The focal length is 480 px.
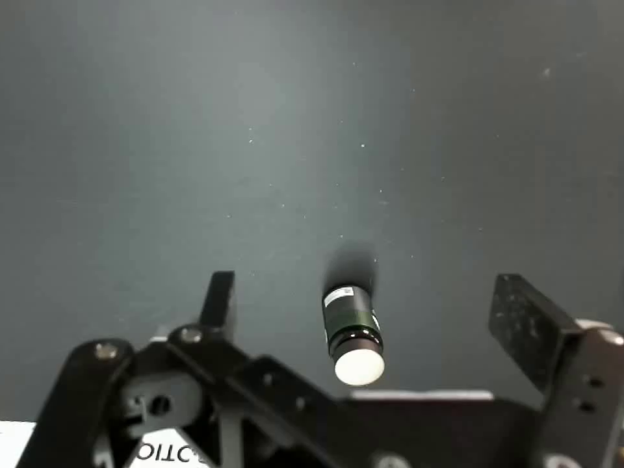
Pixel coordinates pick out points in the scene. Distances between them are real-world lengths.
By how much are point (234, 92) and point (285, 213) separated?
0.489 feet

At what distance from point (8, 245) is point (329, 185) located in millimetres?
390

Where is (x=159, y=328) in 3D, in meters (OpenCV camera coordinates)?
(-0.206, 0.128, 0.630)

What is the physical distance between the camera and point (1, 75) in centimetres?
45.0

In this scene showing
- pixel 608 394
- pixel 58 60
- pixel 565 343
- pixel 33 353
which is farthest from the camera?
pixel 33 353

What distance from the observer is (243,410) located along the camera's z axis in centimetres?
8.9

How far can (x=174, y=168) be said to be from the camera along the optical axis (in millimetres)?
515

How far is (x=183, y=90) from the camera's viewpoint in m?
0.472

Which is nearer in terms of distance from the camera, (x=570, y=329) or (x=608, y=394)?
(x=608, y=394)

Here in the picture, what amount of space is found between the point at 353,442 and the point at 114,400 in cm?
5.1

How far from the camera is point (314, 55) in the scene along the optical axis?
0.467 metres

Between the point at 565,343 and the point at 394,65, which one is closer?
the point at 565,343

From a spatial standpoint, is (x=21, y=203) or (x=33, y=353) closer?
(x=21, y=203)

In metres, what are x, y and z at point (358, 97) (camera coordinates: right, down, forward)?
(0.047, -0.139, 0.493)

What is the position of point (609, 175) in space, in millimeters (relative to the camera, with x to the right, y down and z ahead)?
(334, -66, 565)

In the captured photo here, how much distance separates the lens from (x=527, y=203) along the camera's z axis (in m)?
0.574

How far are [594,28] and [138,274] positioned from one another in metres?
0.556

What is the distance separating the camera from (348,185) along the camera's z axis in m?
0.543

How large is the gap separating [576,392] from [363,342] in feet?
1.433

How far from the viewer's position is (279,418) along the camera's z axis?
0.266ft

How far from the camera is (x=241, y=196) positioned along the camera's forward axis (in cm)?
53.9

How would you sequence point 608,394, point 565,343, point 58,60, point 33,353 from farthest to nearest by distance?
point 33,353, point 58,60, point 565,343, point 608,394

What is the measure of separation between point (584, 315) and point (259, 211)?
1.540 ft
